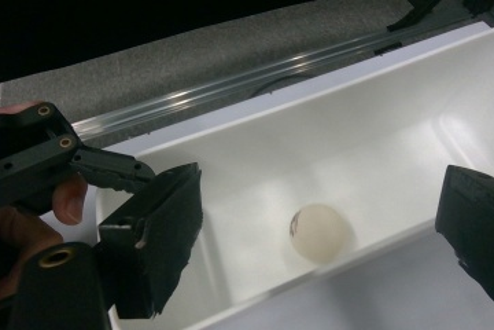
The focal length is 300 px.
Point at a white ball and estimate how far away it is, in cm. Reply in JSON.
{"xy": [319, 227], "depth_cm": 24.0}
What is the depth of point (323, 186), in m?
0.255
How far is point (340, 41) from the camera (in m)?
1.212
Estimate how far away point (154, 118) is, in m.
1.146
